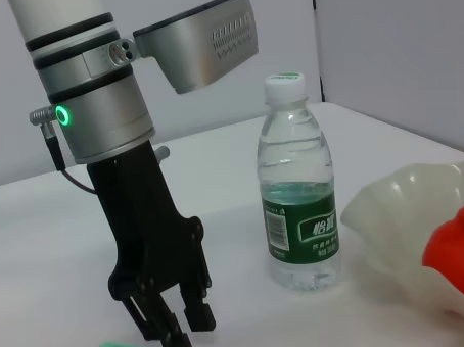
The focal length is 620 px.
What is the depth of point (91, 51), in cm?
38.3
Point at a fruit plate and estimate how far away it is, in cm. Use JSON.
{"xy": [397, 211], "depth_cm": 55.3}
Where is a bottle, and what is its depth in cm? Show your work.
Pixel: (294, 164)
Edge pixels: (282, 73), (311, 290)
Size in the image = √((311 − 282)² + (290 − 73)²) = 219 px
Physical size ≈ 18.0 cm
Distance = focal length × physical size / size in the image = 620 × 18.0 / 219 = 51.0 cm
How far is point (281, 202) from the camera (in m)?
0.491
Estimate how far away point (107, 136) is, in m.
0.390
